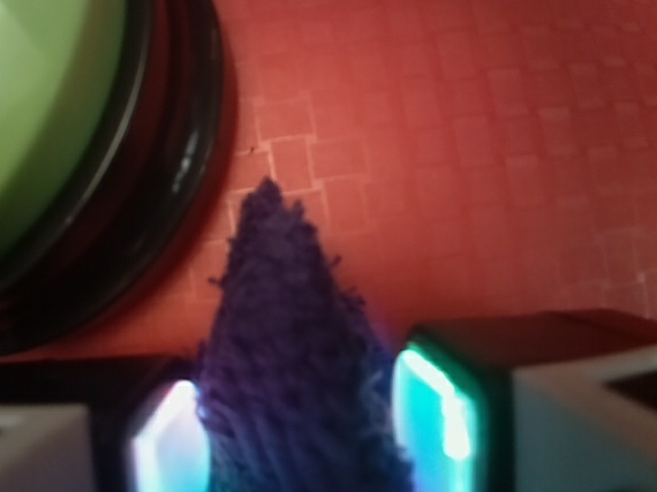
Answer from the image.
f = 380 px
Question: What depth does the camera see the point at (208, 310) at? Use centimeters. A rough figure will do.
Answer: Somewhere near 6 centimeters.

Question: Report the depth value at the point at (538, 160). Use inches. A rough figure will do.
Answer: Maybe 3 inches.

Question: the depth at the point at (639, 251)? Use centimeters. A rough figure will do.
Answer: It's roughly 7 centimeters from the lens.

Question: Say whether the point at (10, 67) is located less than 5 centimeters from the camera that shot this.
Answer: yes

